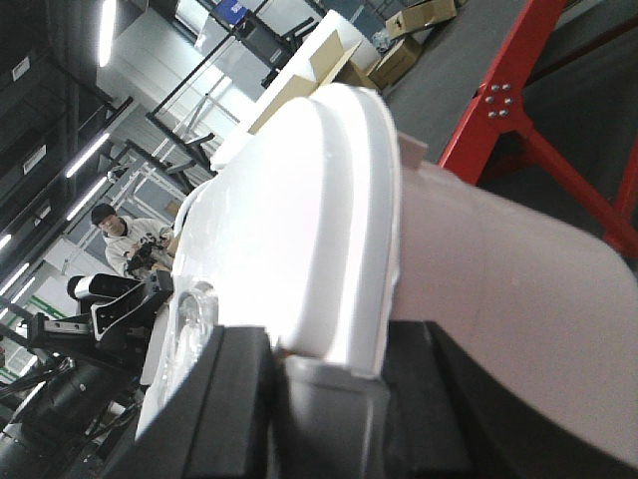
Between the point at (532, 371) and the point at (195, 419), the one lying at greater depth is the point at (532, 371).
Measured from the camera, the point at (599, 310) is 142 mm away.
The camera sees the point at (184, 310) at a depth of 175 mm.
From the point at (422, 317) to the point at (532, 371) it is 35 mm.
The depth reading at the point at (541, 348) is 127 mm.
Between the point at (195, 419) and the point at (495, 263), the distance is 86 mm.
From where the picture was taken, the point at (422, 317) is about 117 mm away.
